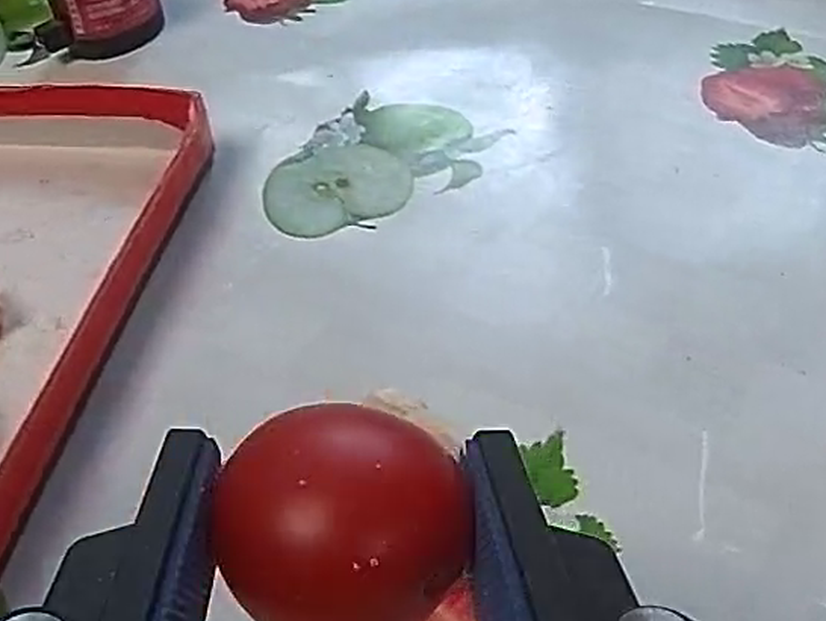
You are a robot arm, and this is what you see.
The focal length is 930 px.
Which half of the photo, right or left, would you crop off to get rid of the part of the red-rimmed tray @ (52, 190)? left
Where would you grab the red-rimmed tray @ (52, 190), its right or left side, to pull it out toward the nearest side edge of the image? left
